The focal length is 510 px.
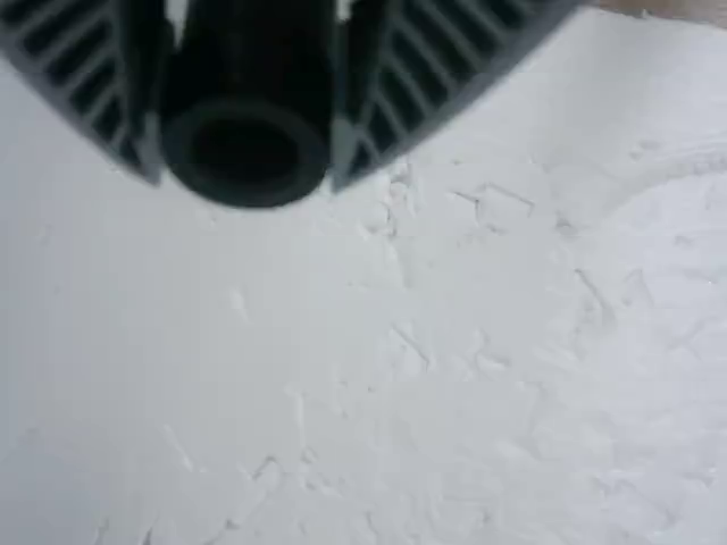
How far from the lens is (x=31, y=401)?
247mm

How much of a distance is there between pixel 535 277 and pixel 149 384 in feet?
0.62

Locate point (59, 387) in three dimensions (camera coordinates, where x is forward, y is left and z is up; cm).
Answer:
(24.7, 15.1, -5.5)

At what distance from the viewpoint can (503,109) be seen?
23.2 centimetres

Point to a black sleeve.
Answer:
[245, 147]

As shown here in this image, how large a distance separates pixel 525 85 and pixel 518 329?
11.1 cm

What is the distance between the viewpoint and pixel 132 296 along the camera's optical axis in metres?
0.24

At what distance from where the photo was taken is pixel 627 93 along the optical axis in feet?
0.76

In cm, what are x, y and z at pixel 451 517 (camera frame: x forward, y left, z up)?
(24.7, -3.7, -11.7)

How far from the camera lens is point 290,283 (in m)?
0.24

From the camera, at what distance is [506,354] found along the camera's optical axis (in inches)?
9.47

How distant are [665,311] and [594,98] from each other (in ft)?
0.34

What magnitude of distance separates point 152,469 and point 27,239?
0.12 meters

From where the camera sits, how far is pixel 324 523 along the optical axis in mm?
248

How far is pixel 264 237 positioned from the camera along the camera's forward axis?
0.24 m
